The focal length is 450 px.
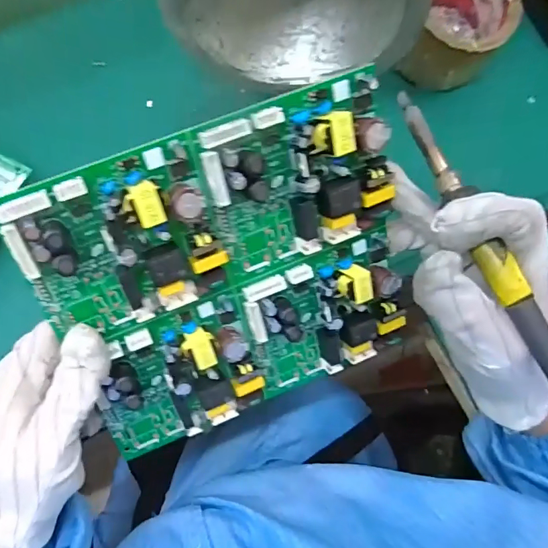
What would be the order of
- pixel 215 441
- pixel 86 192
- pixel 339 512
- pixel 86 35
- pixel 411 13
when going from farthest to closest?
1. pixel 215 441
2. pixel 86 35
3. pixel 411 13
4. pixel 339 512
5. pixel 86 192

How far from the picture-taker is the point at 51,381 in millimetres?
211

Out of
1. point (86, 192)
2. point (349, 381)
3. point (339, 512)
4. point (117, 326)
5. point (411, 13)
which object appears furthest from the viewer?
point (349, 381)

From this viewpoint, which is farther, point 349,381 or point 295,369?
point 349,381

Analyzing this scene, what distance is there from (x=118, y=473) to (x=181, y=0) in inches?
19.31

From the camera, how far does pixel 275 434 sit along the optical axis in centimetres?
45.3

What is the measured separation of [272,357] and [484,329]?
4.53 inches

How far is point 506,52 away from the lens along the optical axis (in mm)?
469

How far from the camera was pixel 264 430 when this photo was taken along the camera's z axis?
1.501 feet

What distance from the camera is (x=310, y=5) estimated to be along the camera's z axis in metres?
0.391

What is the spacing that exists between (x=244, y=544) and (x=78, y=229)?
21.1 centimetres

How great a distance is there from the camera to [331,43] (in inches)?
15.52

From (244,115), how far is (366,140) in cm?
6.0

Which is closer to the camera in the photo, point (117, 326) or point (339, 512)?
point (117, 326)

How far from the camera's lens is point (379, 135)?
0.775 ft

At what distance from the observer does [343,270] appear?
10.57 inches

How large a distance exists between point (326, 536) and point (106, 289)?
0.191 m

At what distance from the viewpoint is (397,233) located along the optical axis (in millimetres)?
285

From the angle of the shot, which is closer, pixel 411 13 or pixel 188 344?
pixel 188 344

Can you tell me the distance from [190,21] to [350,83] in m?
0.181

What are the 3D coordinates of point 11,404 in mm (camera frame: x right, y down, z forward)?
(-128, 63, 197)

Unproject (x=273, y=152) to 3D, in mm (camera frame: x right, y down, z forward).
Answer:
(-2, -59, 236)

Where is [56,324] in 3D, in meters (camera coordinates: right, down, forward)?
(-0.112, 0.026, 0.216)
